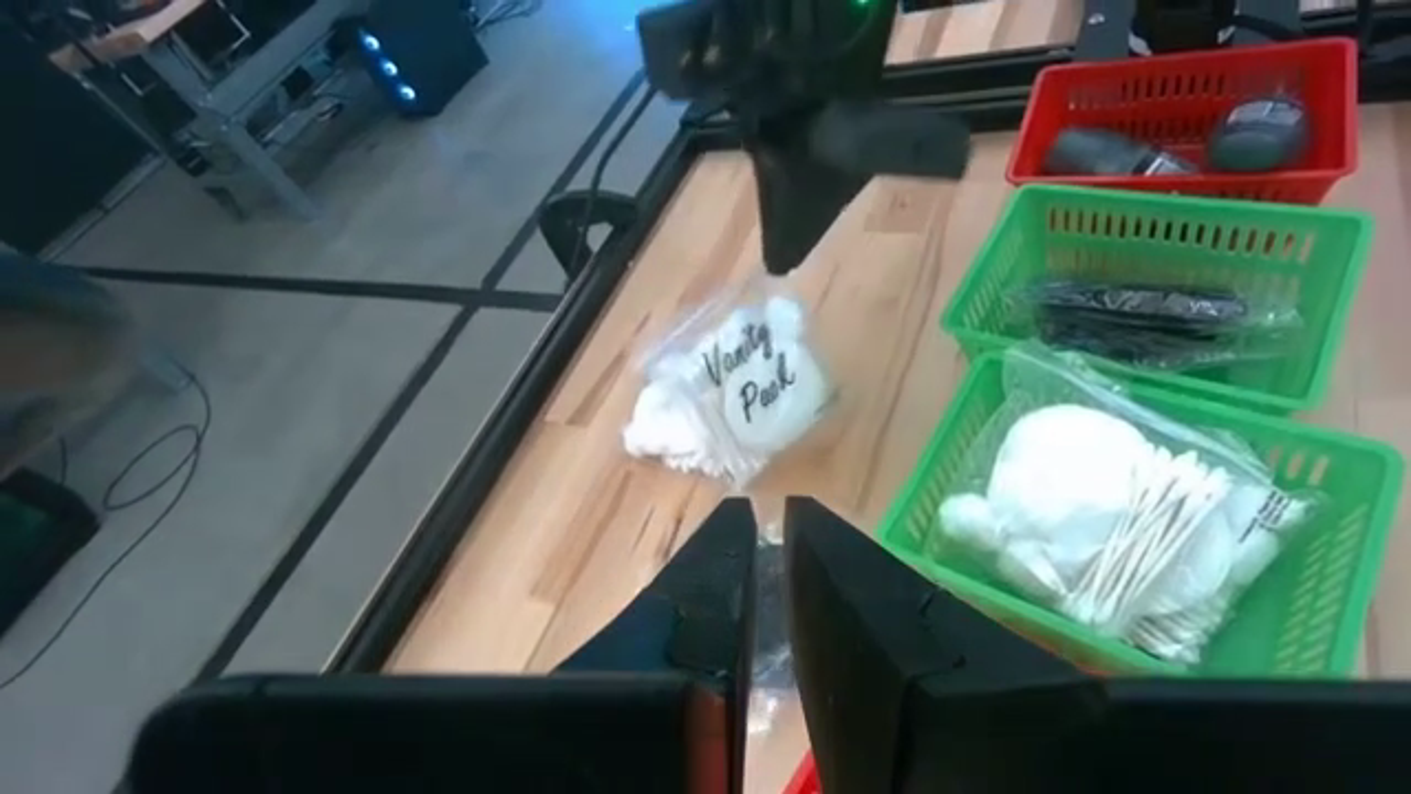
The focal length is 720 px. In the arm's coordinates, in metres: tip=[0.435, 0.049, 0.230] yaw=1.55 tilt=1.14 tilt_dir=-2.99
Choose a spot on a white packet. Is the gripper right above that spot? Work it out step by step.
White packet: at (1121, 523)
Spot straight below the gripper: below the picture
Error right in the picture ≈ 0.082 m
Error up in the picture ≈ 0.081 m
Picture right, in the arm's axes = (cos(yaw), sin(yaw)) = (cos(1.55), sin(1.55)) = (0.021, 1.000)
Picture up, in the arm's axes = (-sin(yaw), cos(yaw)) = (-1.000, 0.021)
Move = error right × picture right + error up × picture up = 0.082 × (0.021, 1.000) + 0.081 × (-1.000, 0.021) = (-0.079, 0.084) m
Goal = tip + move = (0.435, 0.049) + (-0.079, 0.084) = (0.356, 0.133) m
Length of the move = √((-0.079)² + 0.084²) = 0.115 m
Lined up (within 0.02 m)? 0.115 ≥ 0.02, so no
